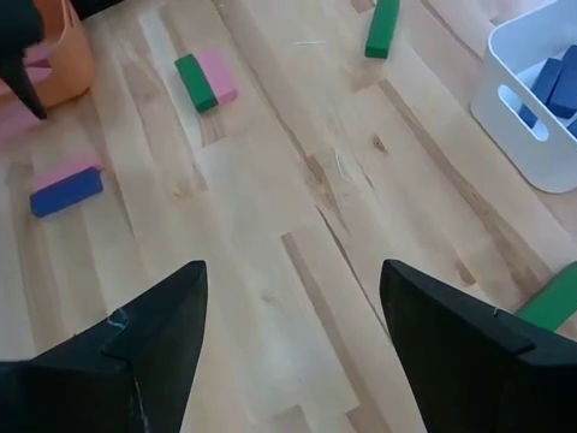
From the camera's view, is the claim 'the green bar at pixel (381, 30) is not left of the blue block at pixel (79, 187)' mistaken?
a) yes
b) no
b
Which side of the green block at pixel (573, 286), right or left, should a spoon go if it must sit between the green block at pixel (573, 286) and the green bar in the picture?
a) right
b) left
b
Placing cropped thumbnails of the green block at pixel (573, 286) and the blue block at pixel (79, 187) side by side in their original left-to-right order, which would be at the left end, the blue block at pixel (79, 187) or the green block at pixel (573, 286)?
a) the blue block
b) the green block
a
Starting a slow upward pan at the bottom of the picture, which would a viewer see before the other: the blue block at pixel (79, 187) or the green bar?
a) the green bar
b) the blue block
b
